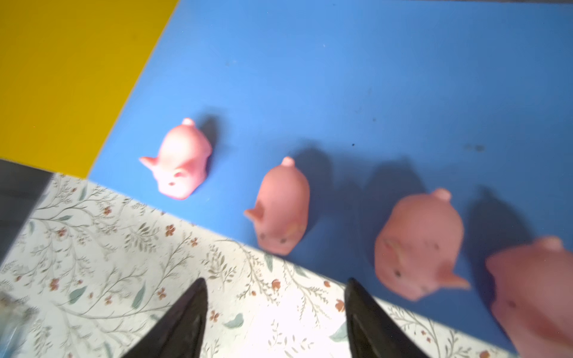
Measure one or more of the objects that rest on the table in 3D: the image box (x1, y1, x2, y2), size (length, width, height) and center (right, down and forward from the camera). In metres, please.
pink pig toy: [375, 189, 470, 301]; [0.047, 0.034, 0.025]; [0.062, 0.029, 0.105] m
pink pig toy: [244, 157, 310, 255]; [0.048, 0.031, 0.024]; [-0.001, 0.016, 0.119] m
pink pig toy: [140, 118, 212, 200]; [0.043, 0.033, 0.026]; [-0.068, -0.010, 0.136] m

